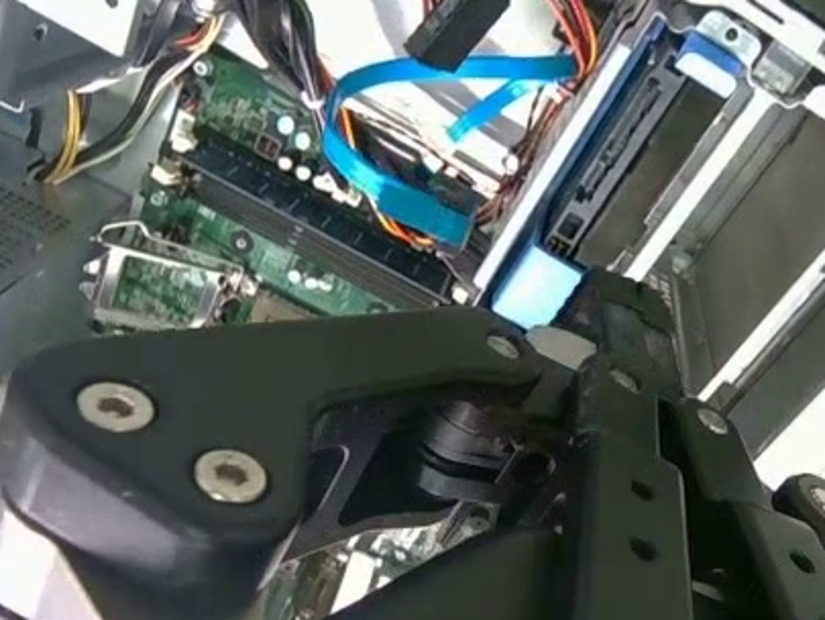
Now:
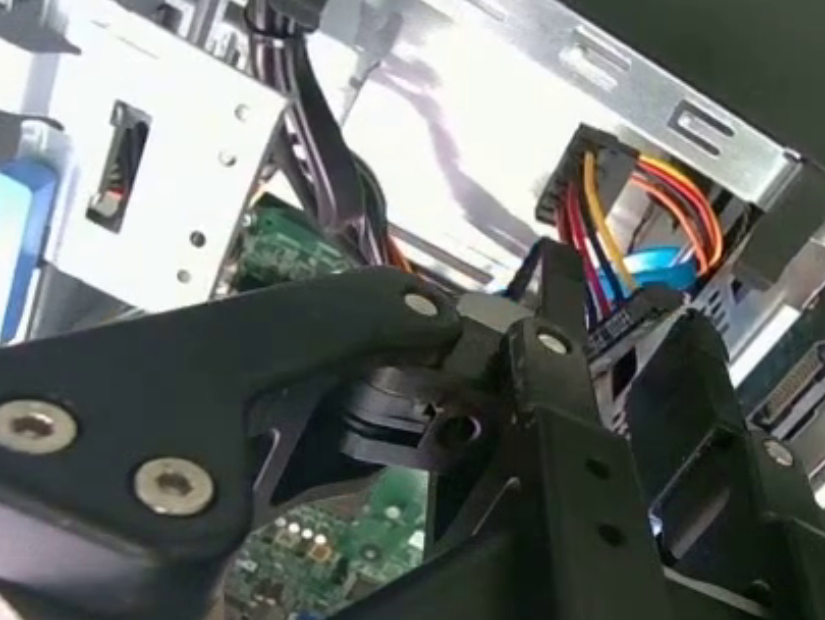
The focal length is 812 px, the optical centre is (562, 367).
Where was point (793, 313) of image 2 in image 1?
[626, 51]
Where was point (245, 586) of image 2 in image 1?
hidden
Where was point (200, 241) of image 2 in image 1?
out of view
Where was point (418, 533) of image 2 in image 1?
hidden
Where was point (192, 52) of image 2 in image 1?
out of view
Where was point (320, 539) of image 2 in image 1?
hidden
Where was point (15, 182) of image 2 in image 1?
out of view
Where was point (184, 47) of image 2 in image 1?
out of view
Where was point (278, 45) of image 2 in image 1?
out of view
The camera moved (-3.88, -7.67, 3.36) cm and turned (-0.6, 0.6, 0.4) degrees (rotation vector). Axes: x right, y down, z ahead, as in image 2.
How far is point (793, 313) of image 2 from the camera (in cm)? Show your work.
Match in image 1: (626, 51)
Lens distortion: small
Without the rotation = (626, 51) rotated by (0.6, -0.6, -0.4) degrees = (615, 41)
Shift in y = 41 - 313 = -272 px
Pixels from centre = 41 - 367 = -326 px
Depth = (focal length * move down - pixels from centre * move ahead) / shift = (812 * (-7.67) - (-326) * 3.36) / (-272) = (-6228.04 - (-1095.36)) / (-272) = -5132.68 / (-272) = 18.9 cm
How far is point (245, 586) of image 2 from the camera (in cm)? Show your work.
Match in image 1: hidden, so can't triangulate
Depth ~ 44.1 cm
